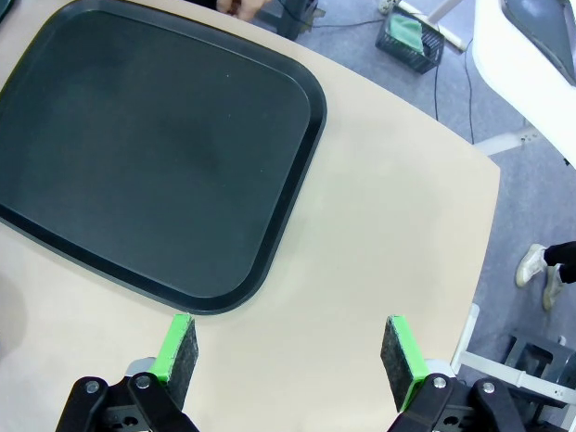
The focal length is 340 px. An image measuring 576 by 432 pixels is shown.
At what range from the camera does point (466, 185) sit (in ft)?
1.25

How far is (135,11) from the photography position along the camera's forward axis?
0.966 feet

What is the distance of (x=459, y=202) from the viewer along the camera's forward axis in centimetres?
37.5

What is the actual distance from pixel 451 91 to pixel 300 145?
60.35 inches

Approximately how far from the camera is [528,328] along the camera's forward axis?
4.792 feet

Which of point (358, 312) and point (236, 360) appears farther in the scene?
point (358, 312)

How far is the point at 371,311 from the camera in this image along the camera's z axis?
33.6cm

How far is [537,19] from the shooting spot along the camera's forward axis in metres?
0.44

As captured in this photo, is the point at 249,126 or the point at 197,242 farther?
the point at 249,126

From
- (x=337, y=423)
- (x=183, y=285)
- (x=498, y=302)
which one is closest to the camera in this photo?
(x=183, y=285)

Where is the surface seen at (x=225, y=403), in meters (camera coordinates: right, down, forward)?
(-0.062, 0.186, 0.293)

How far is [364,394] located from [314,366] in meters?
0.07

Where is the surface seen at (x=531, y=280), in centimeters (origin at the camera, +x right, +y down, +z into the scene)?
(135.8, 34.8, 148.8)

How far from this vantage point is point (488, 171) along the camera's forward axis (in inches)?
15.52

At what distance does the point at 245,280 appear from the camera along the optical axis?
0.996 feet

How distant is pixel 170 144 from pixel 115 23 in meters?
0.17

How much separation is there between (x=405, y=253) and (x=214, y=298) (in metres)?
0.21

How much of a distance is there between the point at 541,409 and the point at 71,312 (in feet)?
7.47

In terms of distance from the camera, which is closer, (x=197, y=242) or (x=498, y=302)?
(x=197, y=242)

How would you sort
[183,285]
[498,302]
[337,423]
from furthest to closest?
[498,302] → [337,423] → [183,285]

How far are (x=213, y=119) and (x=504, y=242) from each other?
1652 mm

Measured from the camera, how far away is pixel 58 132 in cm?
27.3

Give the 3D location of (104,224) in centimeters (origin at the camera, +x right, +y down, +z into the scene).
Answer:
(-17.0, 0.7, 27.9)
